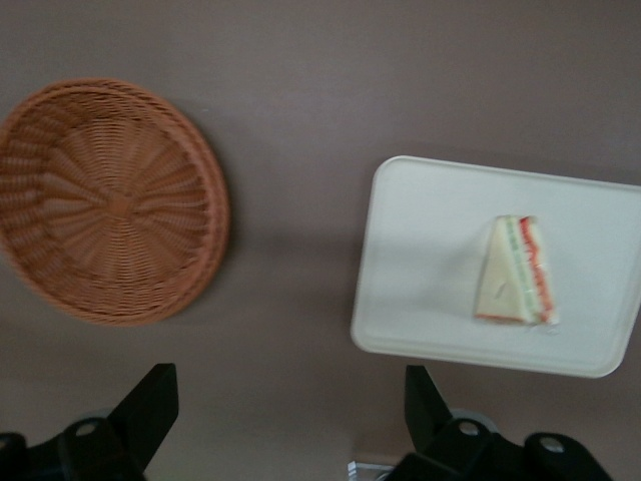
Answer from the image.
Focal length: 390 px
What is the depth value of the tray @ (421,261)? Tell me briefly.
Answer:
Maybe 51.9 centimeters.
How far does the sandwich @ (516,272) lie from the point of view of this shot? Tell me briefly.
Answer:
Somewhere near 45.4 centimeters.
Tell me the distance from the viewpoint to the spot at pixel (221,146). Tell me briefly.
Answer:
Approximately 49.2 centimeters.
Say the depth of the spot at pixel (154,136). Tell me briefly.
Answer:
Around 47.7 centimeters.
What's the z-distance of the spot at pixel (544,306) from the camera? Tell me briefly.
Answer:
Roughly 42.7 centimeters.
How far is the spot at pixel (163,176) from me, looking through this camera? Tell me briefly.
Answer:
Depth: 48.9 centimeters.
Could you check if the spot at pixel (617,338) is closer to the camera than 100 centimeters? Write 1 for yes and 0 for no.
Answer:
1
